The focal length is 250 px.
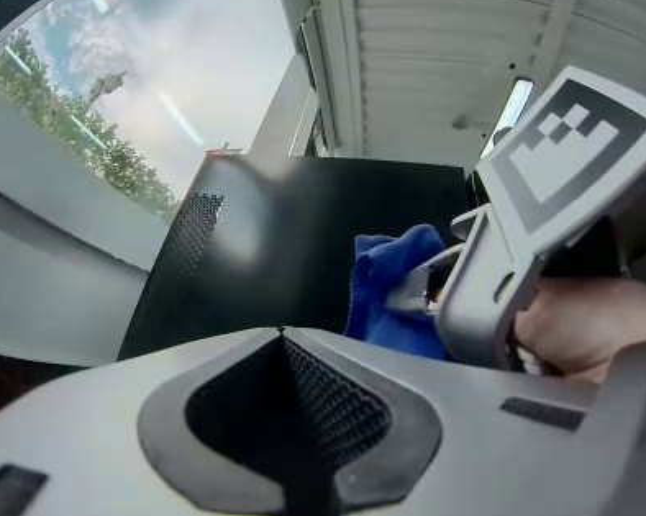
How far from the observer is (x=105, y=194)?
10.43 inches

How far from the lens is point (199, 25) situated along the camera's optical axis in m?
0.65

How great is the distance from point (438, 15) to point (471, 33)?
366 millimetres

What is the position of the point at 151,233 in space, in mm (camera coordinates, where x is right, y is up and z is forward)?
(-300, 34, 372)

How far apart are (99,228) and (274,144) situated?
1.59 meters

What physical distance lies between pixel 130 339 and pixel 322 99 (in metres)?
2.44

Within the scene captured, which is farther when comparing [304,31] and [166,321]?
[304,31]

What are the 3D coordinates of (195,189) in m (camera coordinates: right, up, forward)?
(-0.169, 0.089, 0.293)

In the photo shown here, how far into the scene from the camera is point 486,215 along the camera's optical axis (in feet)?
0.31

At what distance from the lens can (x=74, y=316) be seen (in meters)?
0.27

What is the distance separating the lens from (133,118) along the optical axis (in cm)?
60.4

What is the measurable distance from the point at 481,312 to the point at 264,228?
221 mm

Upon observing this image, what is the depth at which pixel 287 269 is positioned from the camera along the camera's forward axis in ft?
0.80

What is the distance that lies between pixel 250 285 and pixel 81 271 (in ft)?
0.94

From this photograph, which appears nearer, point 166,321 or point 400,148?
point 166,321

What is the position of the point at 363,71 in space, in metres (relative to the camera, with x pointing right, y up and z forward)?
(0.510, 1.973, 2.218)

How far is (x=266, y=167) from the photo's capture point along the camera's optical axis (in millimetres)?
286

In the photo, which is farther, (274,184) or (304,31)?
(304,31)

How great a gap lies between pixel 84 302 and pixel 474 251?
18.60 inches

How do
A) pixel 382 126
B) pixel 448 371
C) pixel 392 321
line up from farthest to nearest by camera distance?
pixel 382 126, pixel 392 321, pixel 448 371

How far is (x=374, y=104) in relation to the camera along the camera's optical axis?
8.625 feet

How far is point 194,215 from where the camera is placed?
0.28 metres

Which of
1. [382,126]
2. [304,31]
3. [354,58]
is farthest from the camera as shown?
[382,126]
